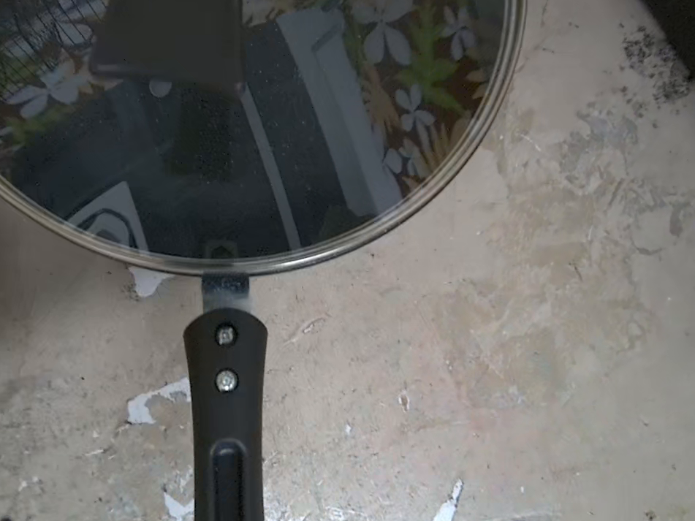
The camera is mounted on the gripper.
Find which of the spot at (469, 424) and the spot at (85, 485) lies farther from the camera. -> spot at (469, 424)
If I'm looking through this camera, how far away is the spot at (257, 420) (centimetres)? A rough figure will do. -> 20
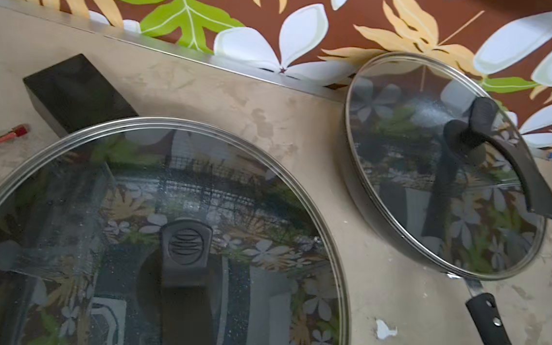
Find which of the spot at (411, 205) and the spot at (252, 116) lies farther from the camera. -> spot at (252, 116)
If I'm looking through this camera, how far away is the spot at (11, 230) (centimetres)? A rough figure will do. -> 22
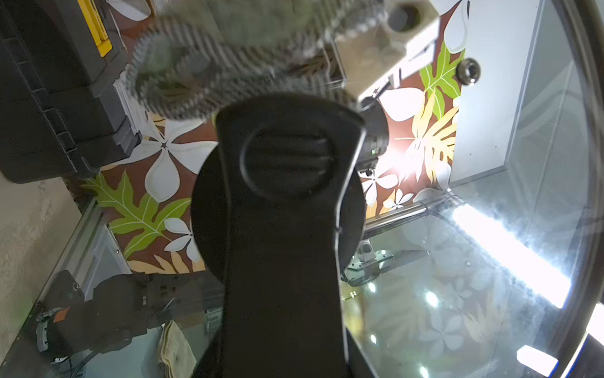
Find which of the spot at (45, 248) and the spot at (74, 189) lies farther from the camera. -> spot at (74, 189)
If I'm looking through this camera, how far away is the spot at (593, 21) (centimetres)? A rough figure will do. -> 12
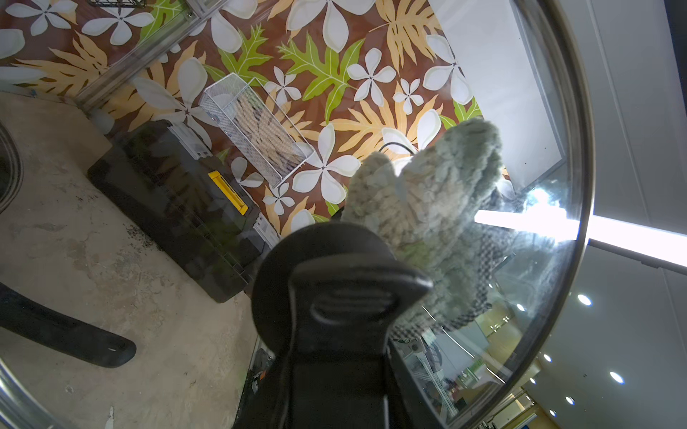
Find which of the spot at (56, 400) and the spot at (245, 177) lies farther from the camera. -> spot at (245, 177)
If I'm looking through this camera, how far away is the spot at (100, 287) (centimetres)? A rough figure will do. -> 39
